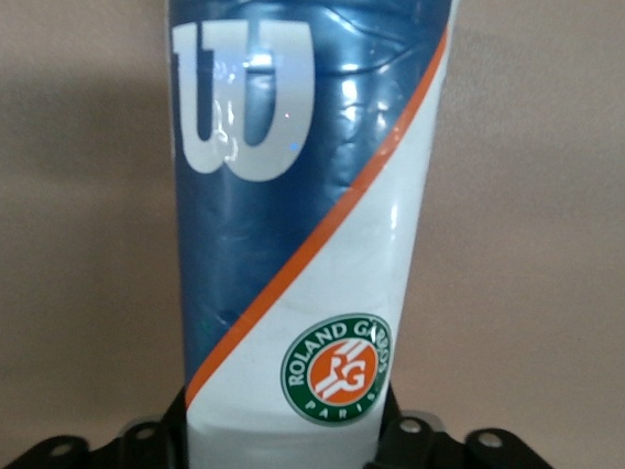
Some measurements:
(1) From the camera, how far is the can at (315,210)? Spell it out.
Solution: Three inches.
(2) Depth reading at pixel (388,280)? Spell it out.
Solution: Four inches.
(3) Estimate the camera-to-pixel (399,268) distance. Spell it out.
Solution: Four inches.
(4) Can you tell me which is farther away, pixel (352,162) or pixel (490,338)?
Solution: Pixel (490,338).
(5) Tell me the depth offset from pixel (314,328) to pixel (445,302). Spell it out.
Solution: Three inches.
